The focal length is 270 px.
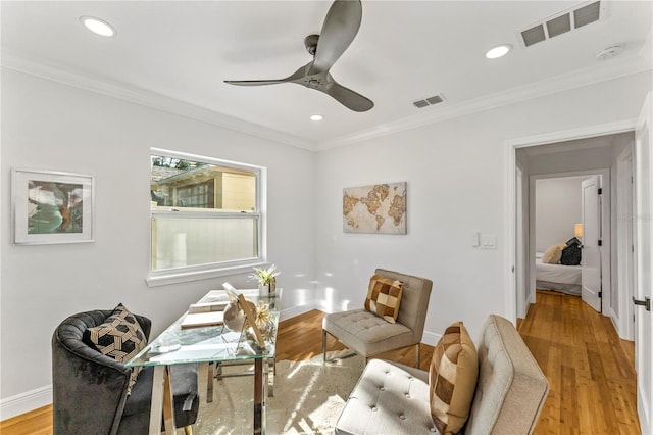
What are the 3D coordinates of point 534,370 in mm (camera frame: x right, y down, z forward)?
(765, 562, 1006)

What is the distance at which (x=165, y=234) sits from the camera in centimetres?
277

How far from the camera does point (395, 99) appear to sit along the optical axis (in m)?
2.67

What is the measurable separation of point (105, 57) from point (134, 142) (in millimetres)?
713

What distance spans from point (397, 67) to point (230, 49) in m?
1.23

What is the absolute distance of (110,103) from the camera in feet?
7.66

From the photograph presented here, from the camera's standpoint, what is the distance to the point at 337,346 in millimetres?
2943

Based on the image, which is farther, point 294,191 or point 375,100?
point 294,191

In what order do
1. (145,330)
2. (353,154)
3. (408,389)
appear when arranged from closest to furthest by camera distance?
(408,389)
(145,330)
(353,154)

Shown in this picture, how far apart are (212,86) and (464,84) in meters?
2.19

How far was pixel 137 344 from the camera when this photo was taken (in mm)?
1632

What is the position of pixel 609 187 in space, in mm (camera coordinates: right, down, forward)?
(4022, -428, 3879)

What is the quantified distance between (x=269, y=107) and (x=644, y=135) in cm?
286

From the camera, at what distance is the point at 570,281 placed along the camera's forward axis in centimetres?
500

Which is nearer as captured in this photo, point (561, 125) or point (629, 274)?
point (561, 125)

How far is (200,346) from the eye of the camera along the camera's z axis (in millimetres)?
1486

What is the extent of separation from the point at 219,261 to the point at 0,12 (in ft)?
7.97

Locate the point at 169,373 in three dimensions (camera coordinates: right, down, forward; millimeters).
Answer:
(-860, 854, 1499)

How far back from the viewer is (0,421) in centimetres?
187

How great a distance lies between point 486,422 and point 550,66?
2.47 m

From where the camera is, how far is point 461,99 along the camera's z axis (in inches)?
105

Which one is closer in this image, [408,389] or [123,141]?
[408,389]

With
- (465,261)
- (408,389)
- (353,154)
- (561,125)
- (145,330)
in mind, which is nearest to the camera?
(408,389)
